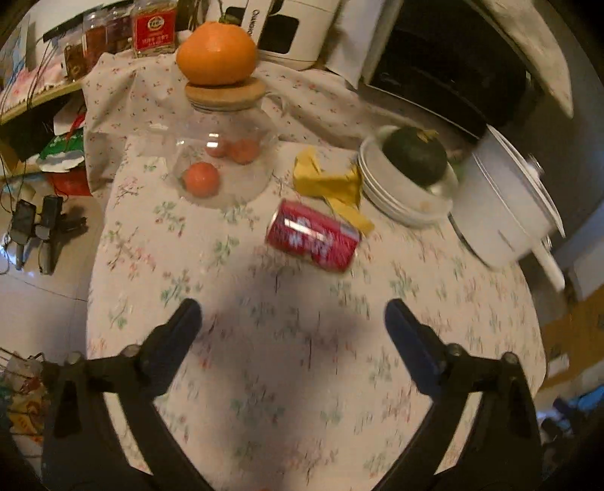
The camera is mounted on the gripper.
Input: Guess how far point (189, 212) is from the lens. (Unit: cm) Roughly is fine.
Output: Depth: 24 centimeters.
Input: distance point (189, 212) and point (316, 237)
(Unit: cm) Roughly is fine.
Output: Straight line: 14 centimeters.
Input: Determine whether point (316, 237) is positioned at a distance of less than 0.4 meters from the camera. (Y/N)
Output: Y
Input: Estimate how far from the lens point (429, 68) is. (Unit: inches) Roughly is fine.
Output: Maybe 10 inches.
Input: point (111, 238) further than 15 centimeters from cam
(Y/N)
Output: Y
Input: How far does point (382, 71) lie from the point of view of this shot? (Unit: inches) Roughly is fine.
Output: The depth is 11 inches.
